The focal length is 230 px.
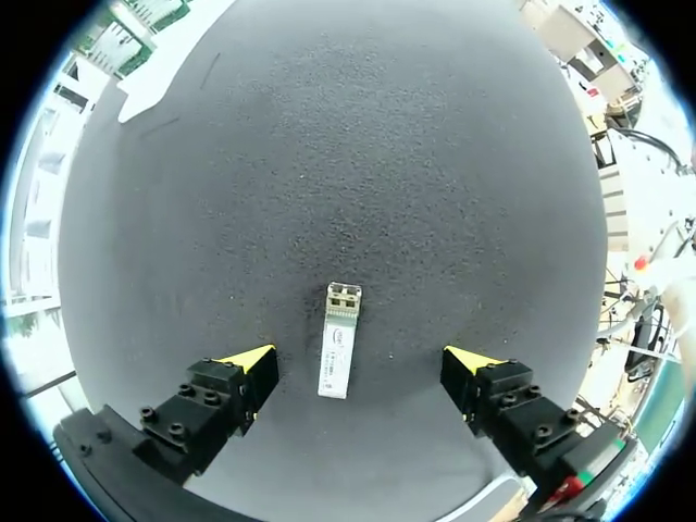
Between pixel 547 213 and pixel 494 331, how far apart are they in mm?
76

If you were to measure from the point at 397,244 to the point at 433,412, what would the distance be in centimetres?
9.1

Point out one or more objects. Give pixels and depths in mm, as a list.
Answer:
- optical module (338, 352): 95 mm

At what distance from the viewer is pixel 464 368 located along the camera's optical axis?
0.077m

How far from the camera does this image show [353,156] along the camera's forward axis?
9.7 cm

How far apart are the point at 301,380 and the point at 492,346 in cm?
9.7

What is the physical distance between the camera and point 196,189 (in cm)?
9.7

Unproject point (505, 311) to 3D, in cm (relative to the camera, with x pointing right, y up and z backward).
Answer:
(7.5, -2.3, -9.8)

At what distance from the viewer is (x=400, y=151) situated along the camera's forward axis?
0.318 ft

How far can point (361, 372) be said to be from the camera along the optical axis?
0.327 ft

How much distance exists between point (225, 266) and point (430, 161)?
0.110 metres

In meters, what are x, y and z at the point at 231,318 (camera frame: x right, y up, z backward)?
(-0.063, -0.026, -0.098)

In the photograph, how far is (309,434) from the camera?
0.100m

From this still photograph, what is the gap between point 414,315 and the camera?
9.8cm

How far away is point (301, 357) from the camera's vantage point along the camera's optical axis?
9.9 centimetres
